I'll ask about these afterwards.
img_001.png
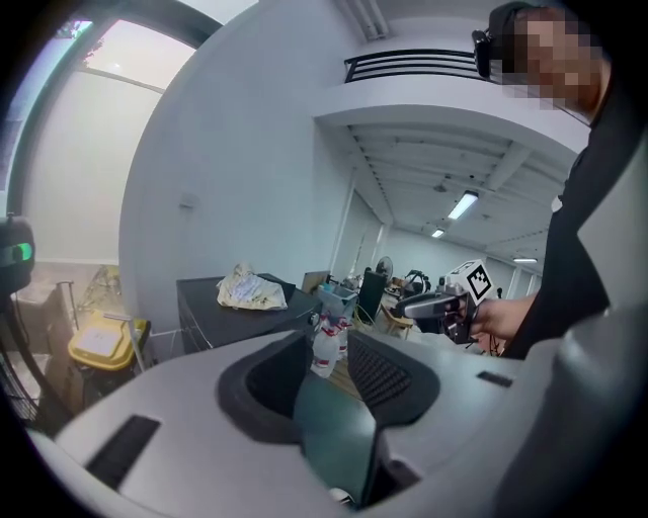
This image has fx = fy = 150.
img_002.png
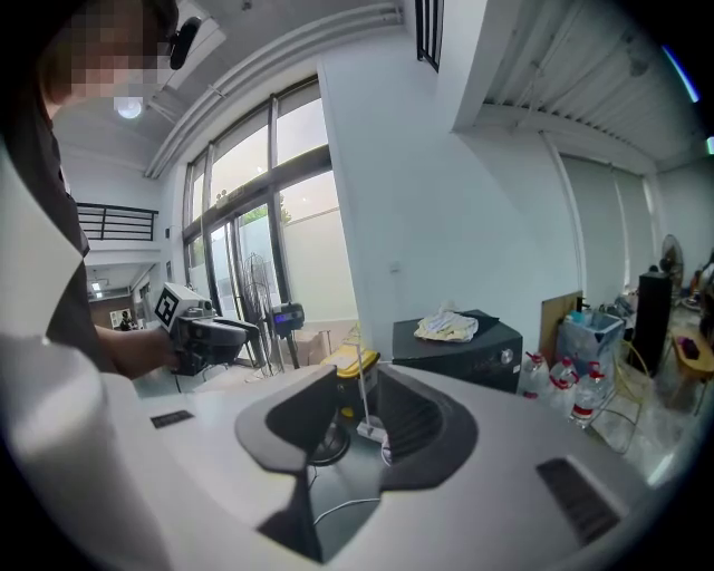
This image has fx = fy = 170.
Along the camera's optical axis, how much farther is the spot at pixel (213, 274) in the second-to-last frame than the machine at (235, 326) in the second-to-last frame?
0.49 m
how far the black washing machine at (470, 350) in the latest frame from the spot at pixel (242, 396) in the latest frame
0.77 m
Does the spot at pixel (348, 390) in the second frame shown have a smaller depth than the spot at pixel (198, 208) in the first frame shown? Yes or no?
no
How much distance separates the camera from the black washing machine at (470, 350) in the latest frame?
0.58 m
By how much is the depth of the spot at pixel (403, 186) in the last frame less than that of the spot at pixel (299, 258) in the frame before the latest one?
0.43 m
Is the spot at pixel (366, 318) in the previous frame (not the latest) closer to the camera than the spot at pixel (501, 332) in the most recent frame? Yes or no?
no
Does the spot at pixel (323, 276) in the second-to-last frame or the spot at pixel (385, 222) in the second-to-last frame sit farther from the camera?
the spot at pixel (385, 222) in the second-to-last frame
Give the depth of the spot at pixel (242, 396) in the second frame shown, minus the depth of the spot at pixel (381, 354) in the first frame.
-0.02 m
